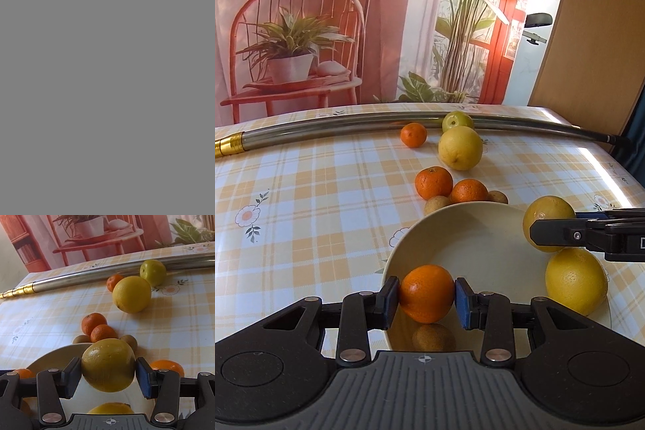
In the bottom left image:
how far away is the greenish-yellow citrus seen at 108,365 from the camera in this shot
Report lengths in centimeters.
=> 11.8 centimeters
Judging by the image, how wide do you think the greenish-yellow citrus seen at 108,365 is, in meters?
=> 0.036 meters
